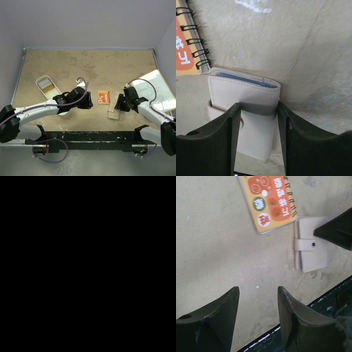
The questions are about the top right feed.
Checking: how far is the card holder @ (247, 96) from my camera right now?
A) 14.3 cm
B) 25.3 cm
A)
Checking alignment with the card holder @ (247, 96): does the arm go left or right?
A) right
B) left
B)
